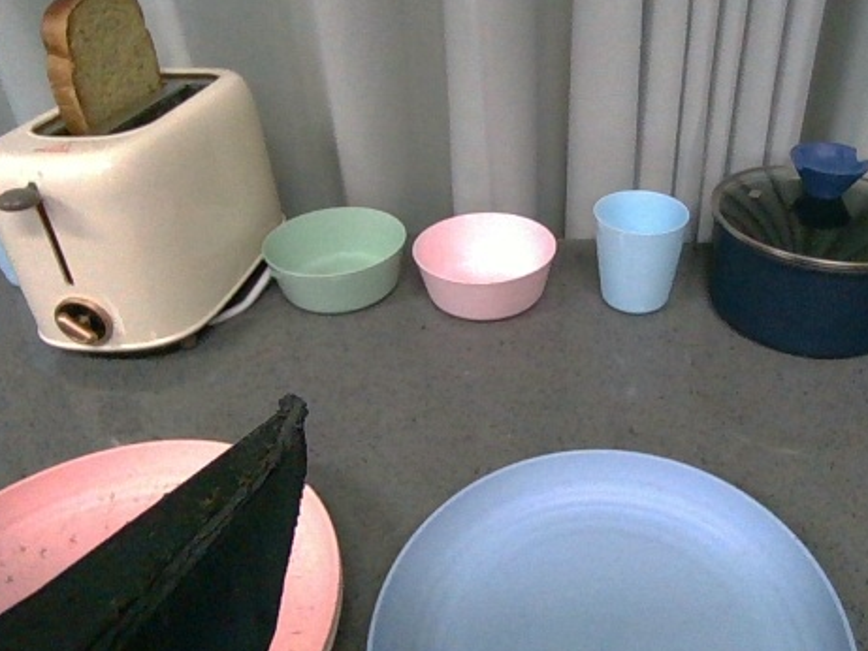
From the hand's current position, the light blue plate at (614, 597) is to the right.
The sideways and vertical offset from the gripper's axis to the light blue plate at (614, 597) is 2.5 cm to the right and 27.0 cm down.
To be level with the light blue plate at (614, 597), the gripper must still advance 17.1 cm.
